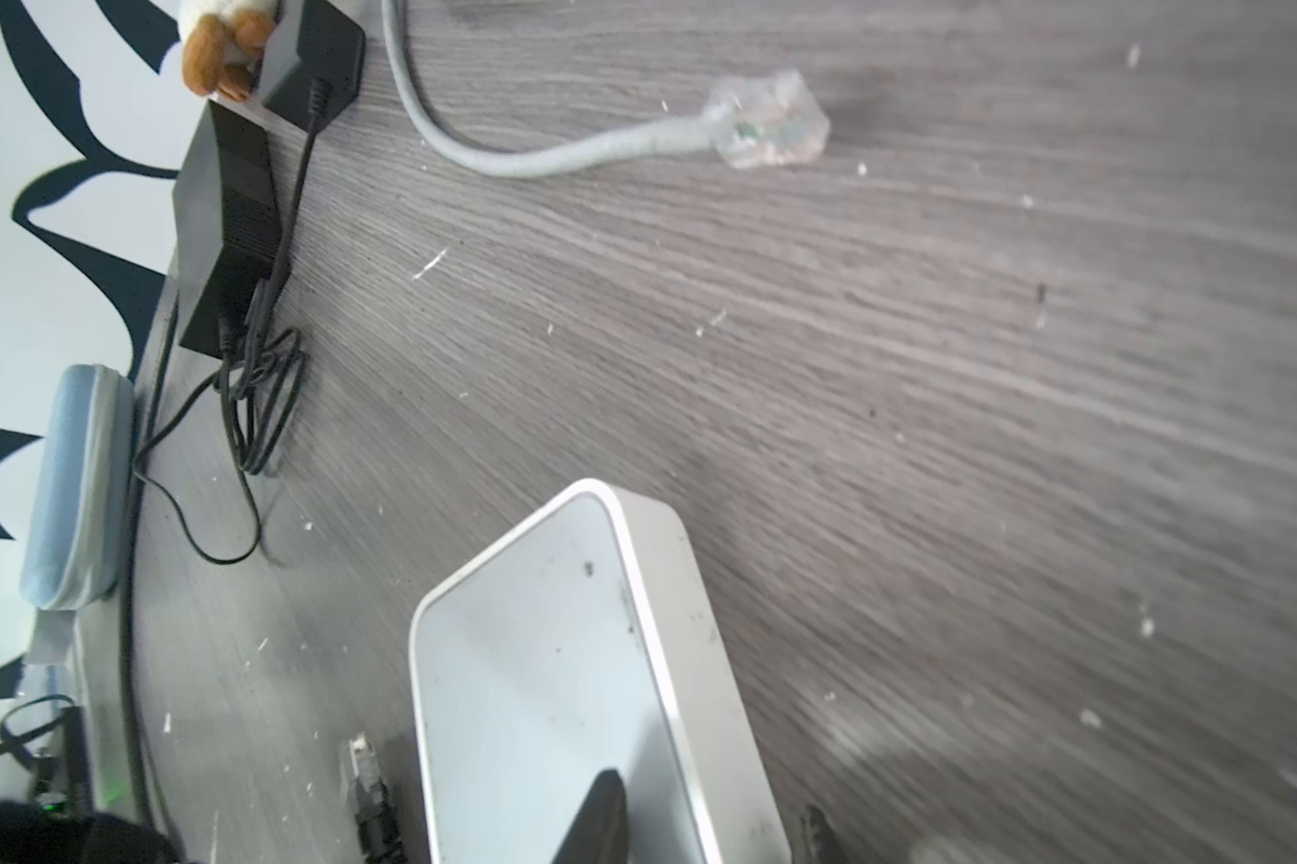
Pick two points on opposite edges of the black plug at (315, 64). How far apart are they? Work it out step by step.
Actual size ≈ 4.8 cm
Edge pixels: (265, 50), (359, 78)
Apparent size = √((359 - 265)² + (78 - 50)²) = 98 px
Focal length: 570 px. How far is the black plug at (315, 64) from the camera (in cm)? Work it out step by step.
Distance = focal length × actual size / apparent size = 570 × 4.8 / 98 = 27.9 cm
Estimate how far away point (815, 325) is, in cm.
11.4
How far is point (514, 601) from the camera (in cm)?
11.7
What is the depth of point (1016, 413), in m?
0.091
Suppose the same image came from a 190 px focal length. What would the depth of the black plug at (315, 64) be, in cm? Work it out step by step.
Distance = focal length × actual size / apparent size = 190 × 4.8 / 98 = 9.3 cm
